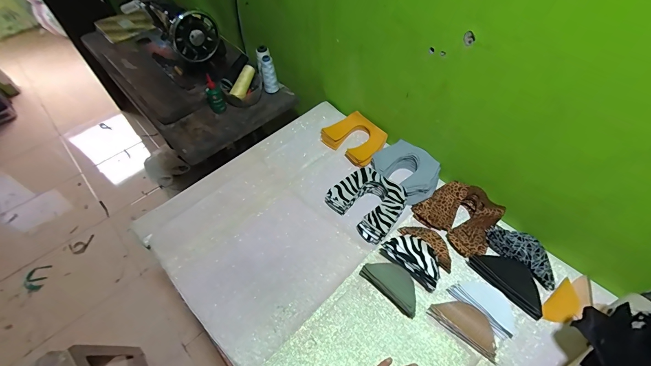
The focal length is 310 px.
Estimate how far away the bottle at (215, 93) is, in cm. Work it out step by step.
Edges: (208, 73), (219, 114)
True size ≈ 12.4 cm
Apparent size = √((219 - 208)² + (114 - 73)²) = 42 px
Distance = focal length · true size / apparent size = 310 · 12.4 / 42 = 91.5 cm
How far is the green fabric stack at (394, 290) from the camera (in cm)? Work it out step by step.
Edges: (362, 267), (415, 314)
True size ≈ 13.6 cm
Apparent size = √((415 - 362)² + (314 - 267)²) = 71 px
Distance = focal length · true size / apparent size = 310 · 13.6 / 71 = 59.4 cm
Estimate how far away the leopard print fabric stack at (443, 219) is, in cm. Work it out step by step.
Edges: (418, 202), (484, 254)
True size ≈ 18.2 cm
Apparent size = √((484 - 418)² + (254 - 202)²) = 84 px
Distance = focal length · true size / apparent size = 310 · 18.2 / 84 = 67.2 cm
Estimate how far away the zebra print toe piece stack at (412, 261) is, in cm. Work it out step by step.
Edges: (381, 244), (436, 287)
True size ≈ 14.0 cm
Apparent size = √((436 - 381)² + (287 - 244)²) = 70 px
Distance = focal length · true size / apparent size = 310 · 14.0 / 70 = 62.0 cm
